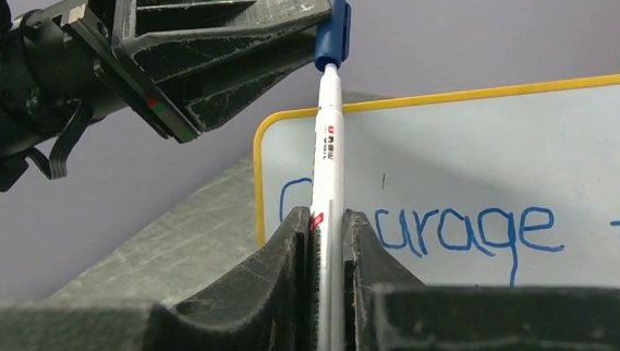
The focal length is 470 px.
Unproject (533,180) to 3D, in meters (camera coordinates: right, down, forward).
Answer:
(0.141, 0.003, 0.288)

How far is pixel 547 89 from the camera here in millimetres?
284

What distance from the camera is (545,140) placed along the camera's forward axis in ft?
0.935

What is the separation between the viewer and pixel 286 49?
20.4cm

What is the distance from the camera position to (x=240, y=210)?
73.2cm

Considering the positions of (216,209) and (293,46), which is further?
(216,209)

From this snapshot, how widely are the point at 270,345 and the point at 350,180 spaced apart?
0.267 meters

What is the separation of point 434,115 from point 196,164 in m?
0.591

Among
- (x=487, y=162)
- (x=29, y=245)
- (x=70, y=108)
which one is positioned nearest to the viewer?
(x=70, y=108)

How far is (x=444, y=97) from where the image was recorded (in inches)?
12.34

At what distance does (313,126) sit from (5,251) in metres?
0.545

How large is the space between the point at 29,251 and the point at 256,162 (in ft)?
1.606

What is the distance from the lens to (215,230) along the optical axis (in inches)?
27.88

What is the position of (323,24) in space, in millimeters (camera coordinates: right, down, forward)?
(6, -62, 194)

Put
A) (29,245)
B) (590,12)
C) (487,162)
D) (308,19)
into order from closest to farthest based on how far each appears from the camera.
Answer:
(308,19) < (487,162) < (590,12) < (29,245)

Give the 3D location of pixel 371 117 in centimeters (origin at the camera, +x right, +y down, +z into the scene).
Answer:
(4.4, -4.2, 33.5)

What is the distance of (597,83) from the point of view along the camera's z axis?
0.272m

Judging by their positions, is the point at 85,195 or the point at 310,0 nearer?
the point at 310,0

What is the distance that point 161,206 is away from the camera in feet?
2.658

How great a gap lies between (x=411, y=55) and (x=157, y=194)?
488 mm

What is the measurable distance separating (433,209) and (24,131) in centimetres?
23.9

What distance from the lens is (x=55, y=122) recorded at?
0.780ft
